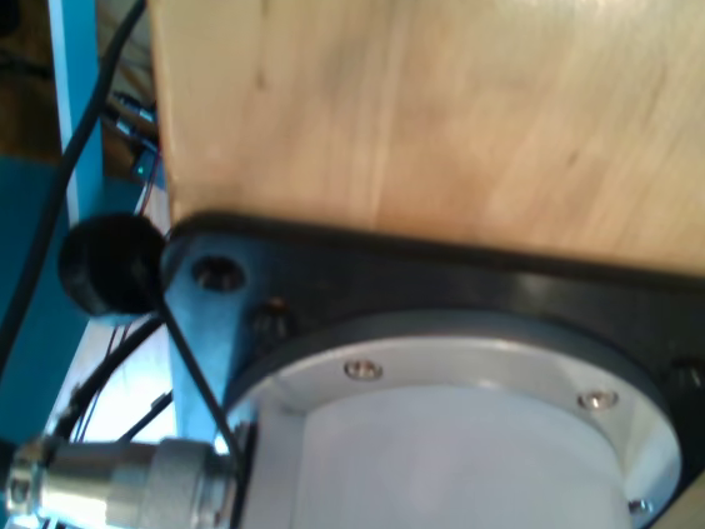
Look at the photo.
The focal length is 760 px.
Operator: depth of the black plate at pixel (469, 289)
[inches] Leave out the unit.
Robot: 6.4
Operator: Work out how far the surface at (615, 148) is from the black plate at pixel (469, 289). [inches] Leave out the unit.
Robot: 1.6
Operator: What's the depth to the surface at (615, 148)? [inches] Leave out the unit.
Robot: 5.6
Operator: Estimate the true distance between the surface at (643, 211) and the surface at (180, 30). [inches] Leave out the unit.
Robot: 3.7
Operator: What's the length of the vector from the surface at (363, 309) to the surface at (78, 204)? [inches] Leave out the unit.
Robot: 38.0
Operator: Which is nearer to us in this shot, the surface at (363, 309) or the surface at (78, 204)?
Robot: surface at (363, 309)
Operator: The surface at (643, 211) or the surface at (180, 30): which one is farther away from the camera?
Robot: surface at (643, 211)
